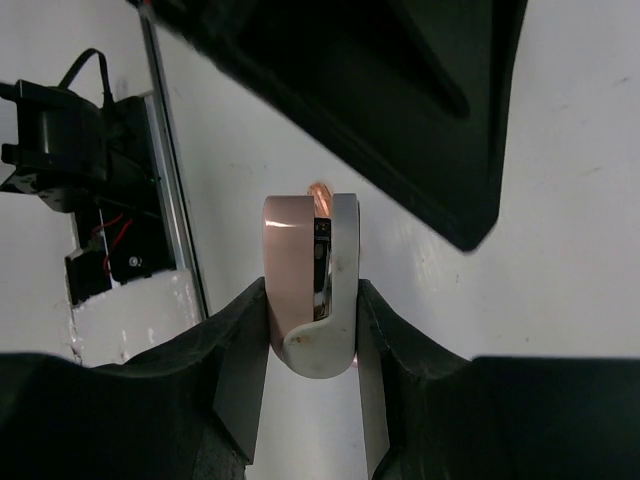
closer: the surface at <140, 274> or the surface at <552, 324> - The surface at <552, 324>.
the surface at <148, 88> depth - 43.7 cm.
depth reading for the surface at <38, 336> - 42.9 cm.
estimated 3D distance, the surface at <197, 365> to the surface at <140, 274> - 38.0 cm.
d(the surface at <405, 219>, the surface at <499, 123>) - 28.6 cm.
front-most of the surface at <405, 219>, the surface at <197, 365> - The surface at <197, 365>.
